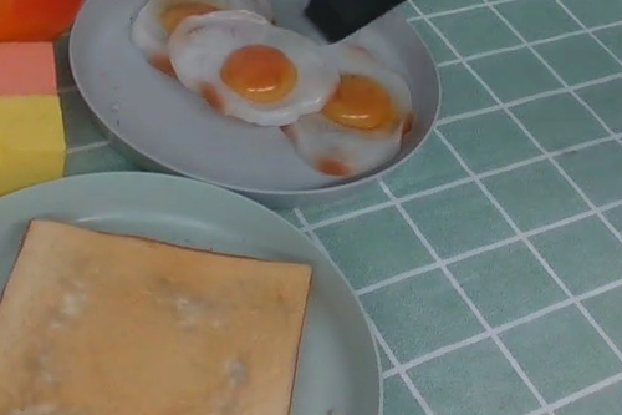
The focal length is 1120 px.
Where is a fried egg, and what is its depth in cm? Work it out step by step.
Location: (261, 75)
Edge pixels: (172, 32), (325, 103)
Size in the image = √((325 − 172)² + (103 − 32)²) = 169 px
Physical size ≈ 9.1 cm
Distance = focal length × physical size / size in the image = 1120 × 9.1 / 169 = 60.3 cm
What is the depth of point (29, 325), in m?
0.420
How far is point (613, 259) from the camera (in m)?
0.554
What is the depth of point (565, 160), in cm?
60.7
